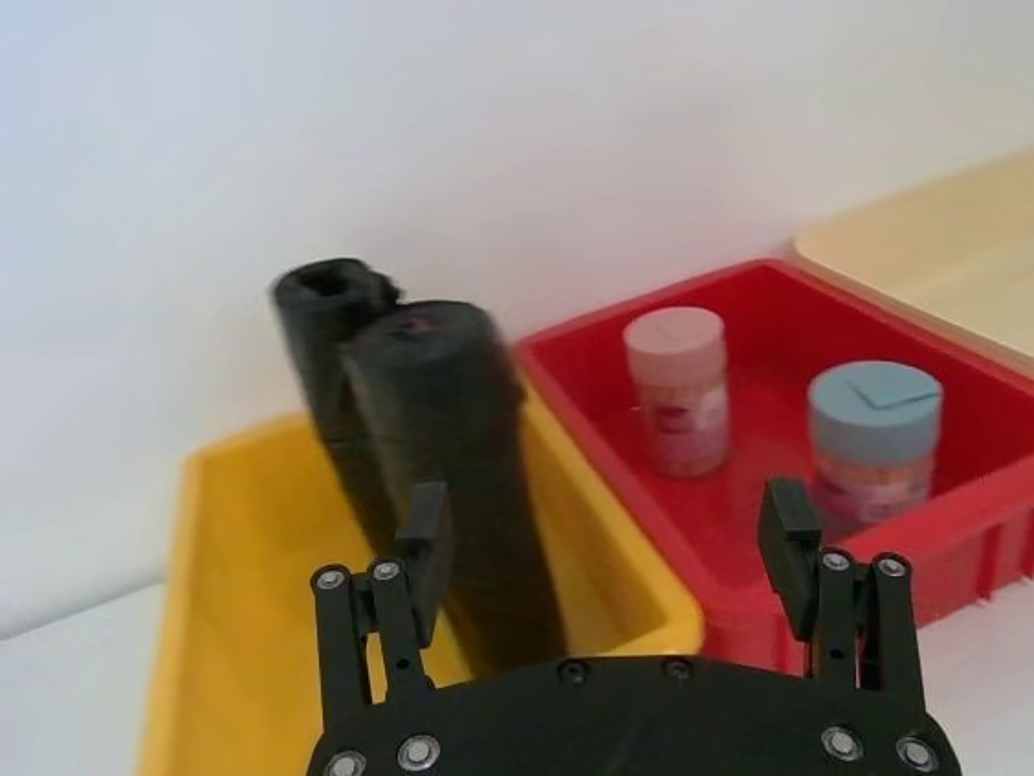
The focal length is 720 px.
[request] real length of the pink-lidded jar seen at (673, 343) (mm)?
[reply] 93 millimeters
